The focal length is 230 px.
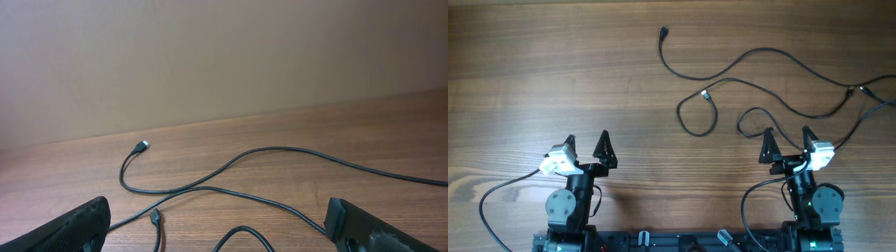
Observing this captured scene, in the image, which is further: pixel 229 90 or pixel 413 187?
pixel 229 90

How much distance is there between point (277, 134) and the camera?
50.8cm

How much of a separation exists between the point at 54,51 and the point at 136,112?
0.270 m

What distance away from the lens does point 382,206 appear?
29.2cm

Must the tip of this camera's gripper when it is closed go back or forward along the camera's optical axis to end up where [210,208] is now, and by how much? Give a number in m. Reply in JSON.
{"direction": "forward", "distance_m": 0.256}

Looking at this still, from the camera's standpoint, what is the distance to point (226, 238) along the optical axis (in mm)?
269

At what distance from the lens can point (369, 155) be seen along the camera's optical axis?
38.5 cm

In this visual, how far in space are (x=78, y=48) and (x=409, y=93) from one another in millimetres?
862

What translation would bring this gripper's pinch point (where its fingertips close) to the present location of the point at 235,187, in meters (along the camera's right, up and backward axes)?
(0.024, -0.069, -0.289)

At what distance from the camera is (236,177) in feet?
1.338

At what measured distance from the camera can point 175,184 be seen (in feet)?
1.396

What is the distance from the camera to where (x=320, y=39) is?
52.9cm

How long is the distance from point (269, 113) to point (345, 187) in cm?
31.2

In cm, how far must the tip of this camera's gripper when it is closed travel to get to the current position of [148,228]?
29.4

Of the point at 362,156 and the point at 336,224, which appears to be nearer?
the point at 336,224

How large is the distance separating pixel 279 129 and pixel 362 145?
0.172 meters

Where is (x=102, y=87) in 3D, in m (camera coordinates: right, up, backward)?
(-0.344, 0.111, -0.651)

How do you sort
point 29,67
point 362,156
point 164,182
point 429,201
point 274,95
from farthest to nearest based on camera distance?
point 29,67 > point 274,95 > point 164,182 > point 362,156 > point 429,201

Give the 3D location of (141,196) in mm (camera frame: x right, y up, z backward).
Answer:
(-145, -129, -411)

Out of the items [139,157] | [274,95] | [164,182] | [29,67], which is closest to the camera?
[164,182]

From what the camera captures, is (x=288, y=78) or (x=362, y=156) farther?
(x=288, y=78)

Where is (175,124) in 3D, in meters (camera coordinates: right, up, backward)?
(-0.138, 0.004, -0.678)

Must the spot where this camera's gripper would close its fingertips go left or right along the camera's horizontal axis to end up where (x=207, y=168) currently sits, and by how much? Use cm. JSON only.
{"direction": "left", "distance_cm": 2.7}

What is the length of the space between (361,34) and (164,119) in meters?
0.549

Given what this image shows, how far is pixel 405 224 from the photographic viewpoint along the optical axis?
0.868 feet

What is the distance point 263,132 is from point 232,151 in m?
0.096

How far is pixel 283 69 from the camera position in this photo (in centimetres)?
57.0
